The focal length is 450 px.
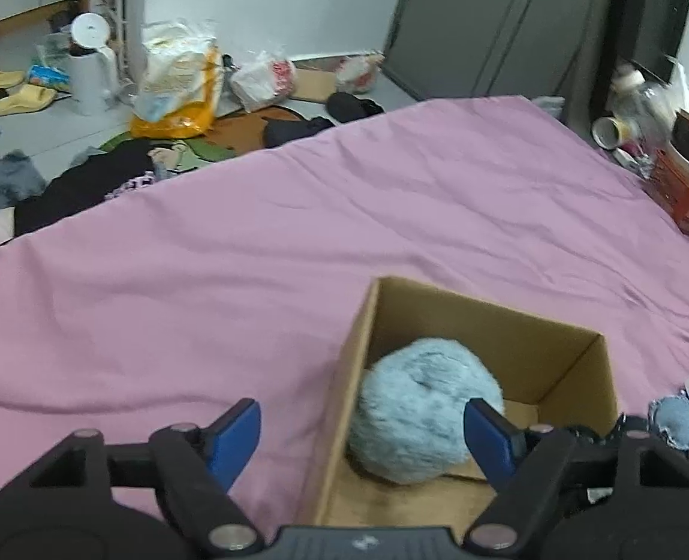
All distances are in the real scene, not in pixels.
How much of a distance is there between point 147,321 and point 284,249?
0.128 metres

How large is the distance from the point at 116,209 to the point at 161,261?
3.15 inches

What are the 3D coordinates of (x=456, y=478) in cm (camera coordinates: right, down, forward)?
(7.3, 13.0, 26.6)

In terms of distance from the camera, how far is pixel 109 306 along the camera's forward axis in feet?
1.013

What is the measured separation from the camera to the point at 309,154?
449 millimetres

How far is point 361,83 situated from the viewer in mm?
1431

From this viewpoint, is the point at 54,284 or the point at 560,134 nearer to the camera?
the point at 54,284

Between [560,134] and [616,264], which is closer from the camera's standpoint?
[616,264]

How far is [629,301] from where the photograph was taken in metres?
0.409

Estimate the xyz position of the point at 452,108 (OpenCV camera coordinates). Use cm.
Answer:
(14.7, -23.9, 57.4)

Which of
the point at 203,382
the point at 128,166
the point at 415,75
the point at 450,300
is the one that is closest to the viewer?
the point at 450,300

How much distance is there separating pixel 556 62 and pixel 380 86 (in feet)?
2.166

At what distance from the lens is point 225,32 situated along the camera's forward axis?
1139mm

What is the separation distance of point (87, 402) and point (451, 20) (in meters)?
1.478

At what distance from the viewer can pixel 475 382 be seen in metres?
0.244

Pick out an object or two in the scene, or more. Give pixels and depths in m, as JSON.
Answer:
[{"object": "open cardboard box", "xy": [549, 336], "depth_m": 0.255}, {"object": "white kettle", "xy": [90, 63], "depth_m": 0.998}, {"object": "pink bedsheet", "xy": [249, 261], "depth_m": 0.358}, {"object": "dark wardrobe", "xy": [519, 3], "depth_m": 1.050}, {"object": "fluffy pale-blue ball", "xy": [423, 411], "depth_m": 0.225}]

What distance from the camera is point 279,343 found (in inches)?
12.47

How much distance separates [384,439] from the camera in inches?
8.87
